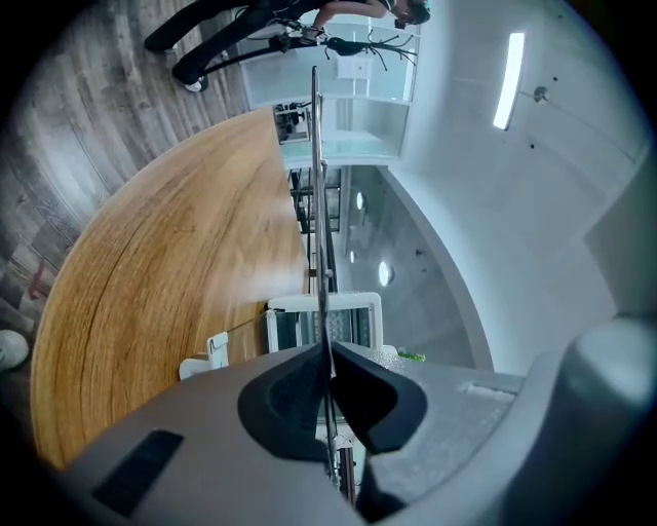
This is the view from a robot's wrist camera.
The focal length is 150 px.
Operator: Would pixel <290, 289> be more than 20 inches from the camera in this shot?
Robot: Yes.
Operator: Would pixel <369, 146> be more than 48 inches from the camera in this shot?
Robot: Yes.
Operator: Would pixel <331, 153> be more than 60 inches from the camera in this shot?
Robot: Yes.
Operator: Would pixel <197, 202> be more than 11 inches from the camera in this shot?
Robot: No.
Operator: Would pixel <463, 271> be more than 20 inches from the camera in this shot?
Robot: Yes.
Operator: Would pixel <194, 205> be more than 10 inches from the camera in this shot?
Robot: No.
